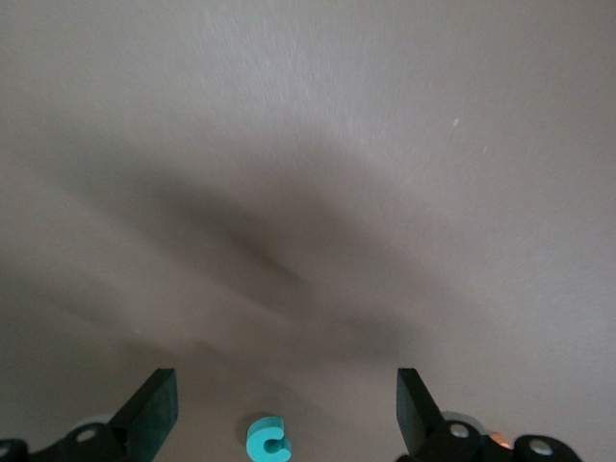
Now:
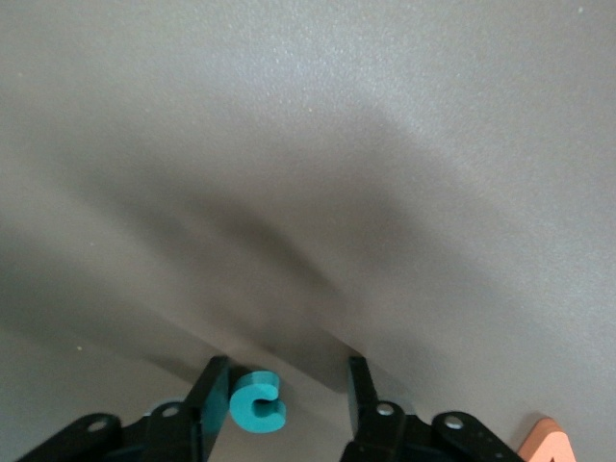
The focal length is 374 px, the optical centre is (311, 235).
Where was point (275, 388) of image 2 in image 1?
[281, 429]
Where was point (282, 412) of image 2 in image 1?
[288, 447]
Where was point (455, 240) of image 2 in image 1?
[411, 309]
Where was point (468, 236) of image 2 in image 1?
[419, 306]
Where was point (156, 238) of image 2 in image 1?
[188, 323]
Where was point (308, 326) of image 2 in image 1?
[306, 379]
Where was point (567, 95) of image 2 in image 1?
[479, 208]
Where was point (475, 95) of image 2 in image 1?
[416, 211]
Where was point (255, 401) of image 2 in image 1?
[266, 441]
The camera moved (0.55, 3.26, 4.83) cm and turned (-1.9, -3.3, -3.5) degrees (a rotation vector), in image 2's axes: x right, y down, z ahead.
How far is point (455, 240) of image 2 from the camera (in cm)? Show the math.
Same point in image 1: (411, 309)
Lens distortion: small
With the camera's turn undone = (411, 309) rotated by (1.9, 3.3, 3.5) degrees = (429, 304)
Shift in y = 304 - 240 = 64 px
Pixels from centre = 304 - 235 = 69 px
Depth = (focal length * move down - pixels from centre * move ahead) / shift = (374 * 3.26 - 69 * 4.83) / 64 = (1219.24 - 333.27) / 64 = 885.97 / 64 = 13.8 cm
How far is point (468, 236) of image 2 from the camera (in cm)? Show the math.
Same point in image 1: (419, 306)
Lens distortion: small
With the camera's turn undone = (419, 306) rotated by (1.9, 3.3, 3.5) degrees = (438, 302)
Shift in y = 302 - 236 = 66 px
Pixels from centre = 302 - 235 = 67 px
Depth = (focal length * move down - pixels from centre * move ahead) / shift = (374 * 3.26 - 67 * 4.83) / 66 = (1219.24 - 323.61) / 66 = 895.63 / 66 = 13.6 cm
